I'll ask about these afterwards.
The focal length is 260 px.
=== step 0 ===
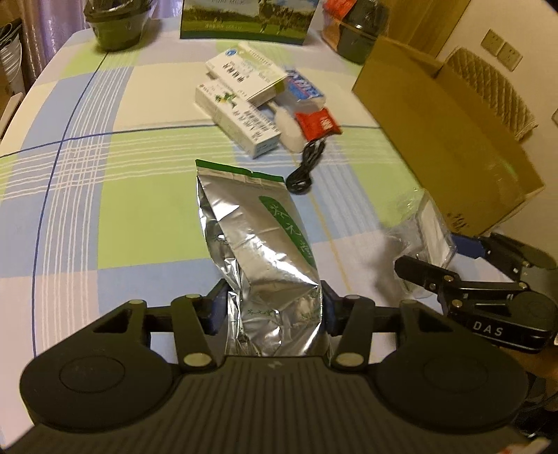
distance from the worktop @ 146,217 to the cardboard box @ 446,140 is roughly 0.355 m
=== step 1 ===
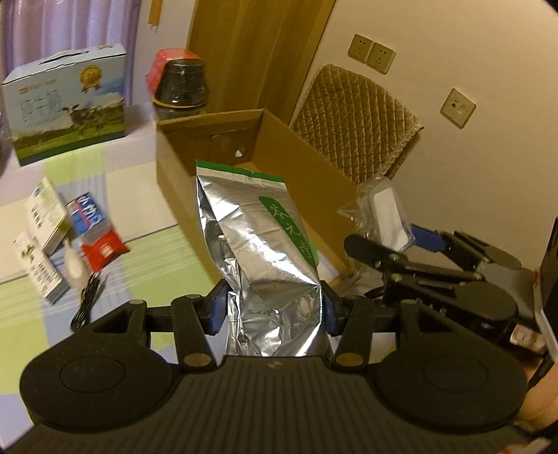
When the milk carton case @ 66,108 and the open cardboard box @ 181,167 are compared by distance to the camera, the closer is the open cardboard box.
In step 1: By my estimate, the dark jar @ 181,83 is 0.445 m from the camera.
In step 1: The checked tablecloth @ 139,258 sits 0.333 m from the camera.
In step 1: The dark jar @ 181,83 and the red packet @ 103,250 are 0.348 m apart.
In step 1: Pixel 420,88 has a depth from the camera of 0.599 m.
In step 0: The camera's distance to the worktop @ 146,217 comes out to 0.214 m.
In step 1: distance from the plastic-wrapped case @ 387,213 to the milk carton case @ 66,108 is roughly 0.560 m
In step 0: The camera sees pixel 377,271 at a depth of 0.243 m.
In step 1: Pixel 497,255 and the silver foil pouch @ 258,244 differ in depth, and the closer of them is the silver foil pouch @ 258,244.
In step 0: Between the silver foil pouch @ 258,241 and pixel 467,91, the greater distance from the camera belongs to pixel 467,91.
